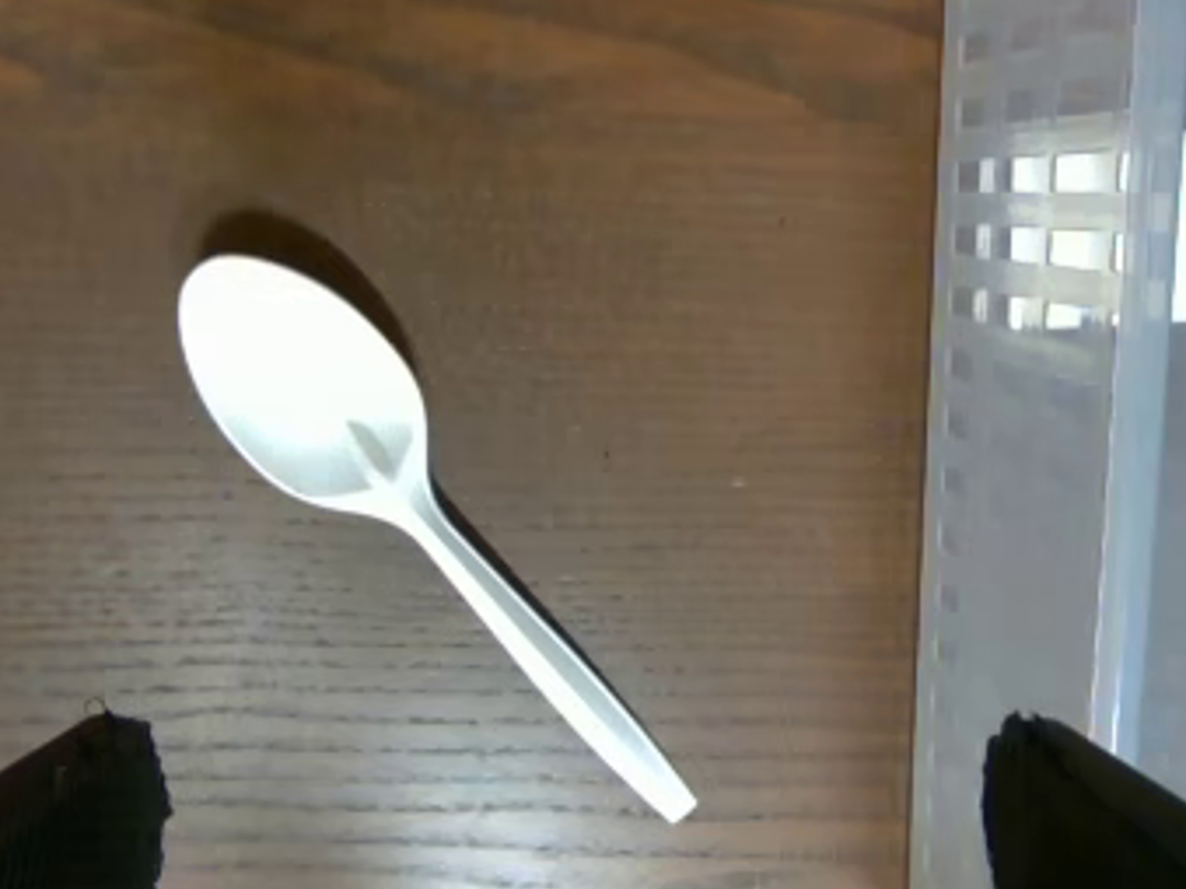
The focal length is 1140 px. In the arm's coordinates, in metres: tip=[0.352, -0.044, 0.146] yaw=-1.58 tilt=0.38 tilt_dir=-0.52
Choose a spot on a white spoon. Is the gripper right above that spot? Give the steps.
White spoon: pixel (309, 386)
Where the gripper would land: (420, 450)
Offset right in the picture ≈ -0.022 m
Offset up in the picture ≈ 0.014 m
Picture right, in the arm's axes = (cos(yaw), sin(yaw)) = (cos(-1.58), sin(-1.58)) = (-0.009, -1.000)
Picture up, in the arm's axes = (-sin(yaw), cos(yaw)) = (1.000, -0.009)
Move = offset right · picture right + offset up · picture up = -0.022 · (-0.009, -1.000) + 0.014 · (1.000, -0.009) = (0.014, 0.022) m
Target = tip + move = (0.352, -0.044) + (0.014, 0.022) = (0.366, -0.022) m
Distance to move = √(0.014² + 0.022²) = 0.026 m
Lined up (within 0.02 m)? 0.026 ≥ 0.02, so no
